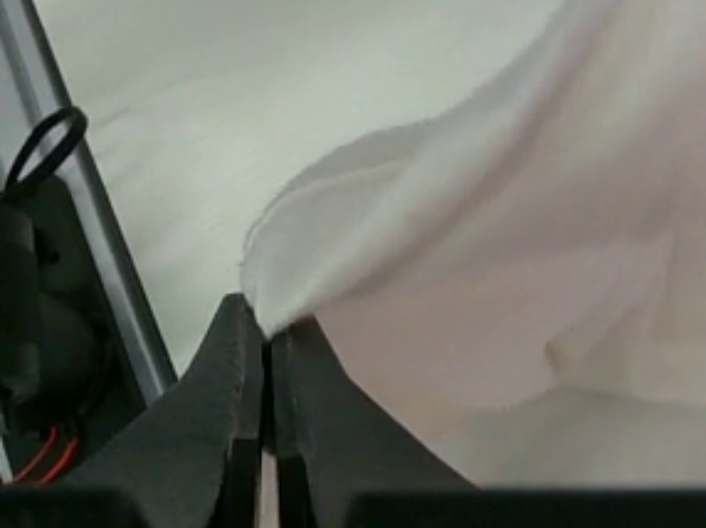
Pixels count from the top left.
Which is closer to where the photo was taken from, the spot at (480, 524) or the spot at (137, 75)?
spot at (480, 524)
please estimate depth for the spot at (92, 70)
Give it in cm. No need to be exact.
51
please estimate depth for the spot at (536, 16)
Give it in cm. No need to be exact.
45
Depth of the spot at (139, 317) from the viewer? Give it in cm. No need to be exact.
46
Find the distance between the spot at (124, 321) and the camera. Give it in cm. No need to be exact.
46
Give me the depth of the spot at (6, 117). Give it in cm. No need to be exact.
51
Estimate the distance that separates the spot at (480, 524) and the spot at (139, 317). Give it in cm. No need to be exact.
43
